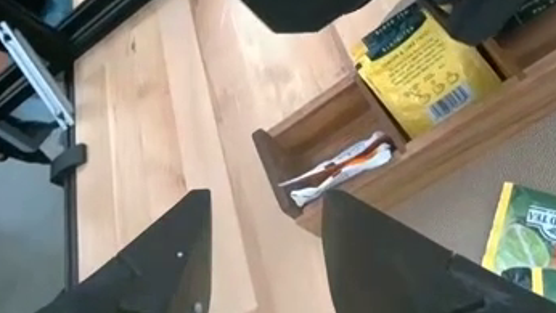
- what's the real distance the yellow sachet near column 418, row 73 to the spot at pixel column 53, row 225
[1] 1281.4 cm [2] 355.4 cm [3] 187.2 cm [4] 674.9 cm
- 3
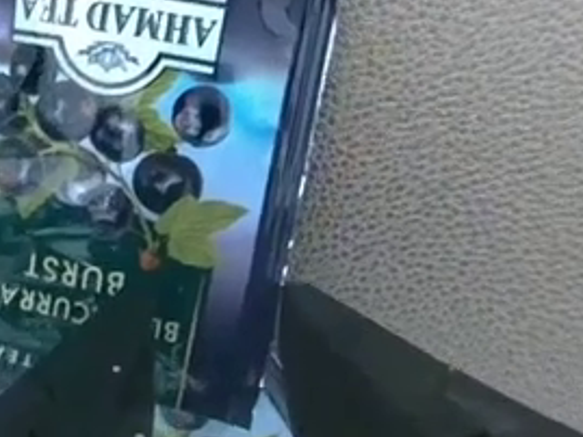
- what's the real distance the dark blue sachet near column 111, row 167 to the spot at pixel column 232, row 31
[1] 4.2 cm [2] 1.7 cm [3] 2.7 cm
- 3
